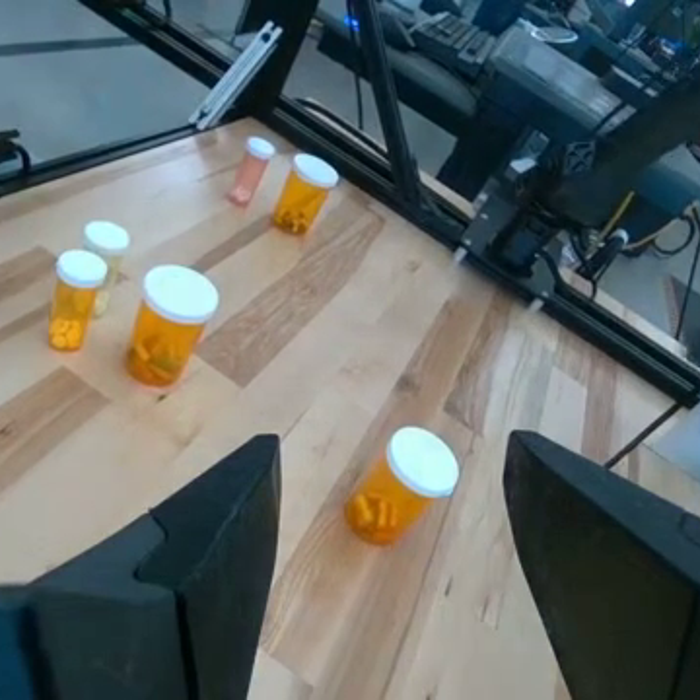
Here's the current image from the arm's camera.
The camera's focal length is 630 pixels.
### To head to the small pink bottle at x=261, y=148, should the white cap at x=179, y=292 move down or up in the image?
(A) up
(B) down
A

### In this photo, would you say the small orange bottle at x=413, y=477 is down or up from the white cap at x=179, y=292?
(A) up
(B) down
B

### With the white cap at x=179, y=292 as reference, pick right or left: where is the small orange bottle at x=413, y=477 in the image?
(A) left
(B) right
B

